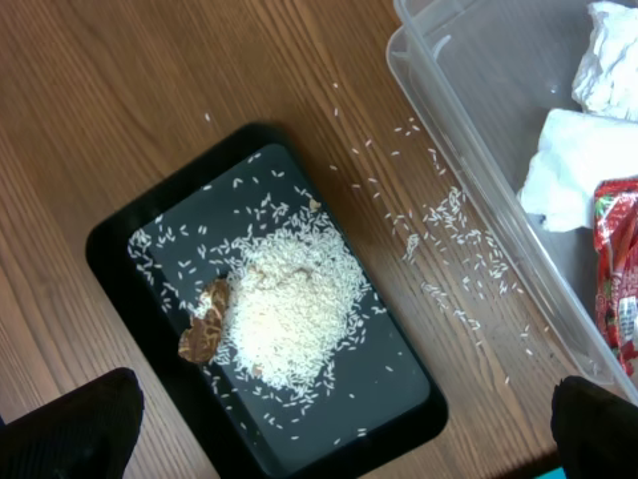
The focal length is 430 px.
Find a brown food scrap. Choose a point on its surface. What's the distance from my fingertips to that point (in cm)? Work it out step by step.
Where the fingertips would meet: pixel (346, 394), depth ≈ 9.5 cm
Brown food scrap: pixel (202, 337), depth ≈ 34.8 cm
Ahead = object depth − fingertip depth = 34.8 − 9.5 = 25.3 cm
Right of the fingertips ≈ -11.8 cm
Down from the fingertips ≈ 4.3 cm
Total distance = √(ahead² + right² + down²) = √(25.3² + (-11.8)² + 4.3²) = 28.2 cm
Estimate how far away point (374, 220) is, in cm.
35.1
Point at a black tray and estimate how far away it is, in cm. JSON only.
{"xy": [384, 399], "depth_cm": 36.0}
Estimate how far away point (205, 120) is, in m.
0.358
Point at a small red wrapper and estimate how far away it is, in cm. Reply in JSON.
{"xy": [633, 201], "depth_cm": 29.5}
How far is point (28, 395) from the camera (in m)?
0.395
